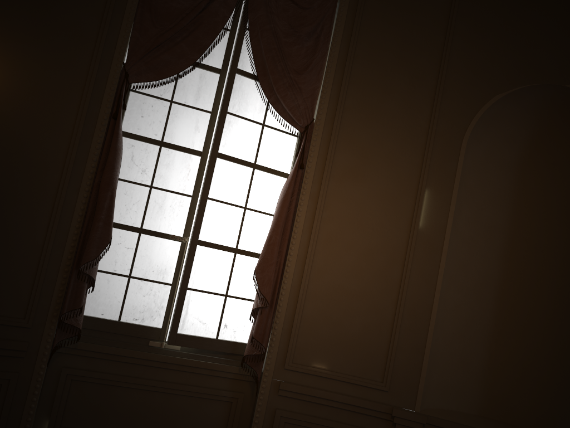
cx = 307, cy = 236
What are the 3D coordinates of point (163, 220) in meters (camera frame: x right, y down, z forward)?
(-1.00, -0.11, 3.42)

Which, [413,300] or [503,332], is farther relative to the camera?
[503,332]

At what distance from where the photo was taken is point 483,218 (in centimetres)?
359

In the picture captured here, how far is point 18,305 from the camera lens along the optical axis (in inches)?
113

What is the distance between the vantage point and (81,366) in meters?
3.24

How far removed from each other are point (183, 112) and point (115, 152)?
666 mm

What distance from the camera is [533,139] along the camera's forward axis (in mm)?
3584

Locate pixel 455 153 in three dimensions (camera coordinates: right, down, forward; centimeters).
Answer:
(100, -57, 335)

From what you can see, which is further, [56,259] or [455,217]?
[455,217]

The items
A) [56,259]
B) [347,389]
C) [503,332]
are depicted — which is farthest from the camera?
[503,332]

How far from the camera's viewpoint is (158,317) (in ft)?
11.1

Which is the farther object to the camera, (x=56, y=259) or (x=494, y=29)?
(x=494, y=29)

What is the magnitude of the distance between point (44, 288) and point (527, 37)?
3506mm

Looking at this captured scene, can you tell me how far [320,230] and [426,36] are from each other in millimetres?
1576

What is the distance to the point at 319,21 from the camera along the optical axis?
137 inches

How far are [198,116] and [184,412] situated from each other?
206 cm

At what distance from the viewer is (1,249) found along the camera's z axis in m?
2.83

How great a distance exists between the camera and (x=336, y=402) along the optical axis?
10.6 feet

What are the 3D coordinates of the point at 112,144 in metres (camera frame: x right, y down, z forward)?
(-1.20, -0.56, 3.02)

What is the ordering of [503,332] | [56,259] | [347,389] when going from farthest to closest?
[503,332], [347,389], [56,259]

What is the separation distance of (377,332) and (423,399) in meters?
0.52

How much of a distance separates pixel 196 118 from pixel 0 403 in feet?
7.05

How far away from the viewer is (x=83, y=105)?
9.93ft
